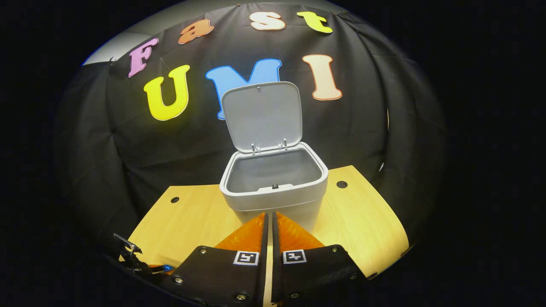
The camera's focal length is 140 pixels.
depth at point (170, 142) ... 584 mm.
point (276, 140) camera depth ... 388 mm.
viewer distance to point (255, 77) ... 516 mm.
point (286, 136) range from camera ... 382 mm.
point (337, 79) camera distance ... 532 mm.
measured depth of point (241, 243) ... 82 mm.
Euclidean point (337, 79)–point (286, 136) ... 510 mm.
range point (255, 77) to point (170, 142) ... 572 mm.
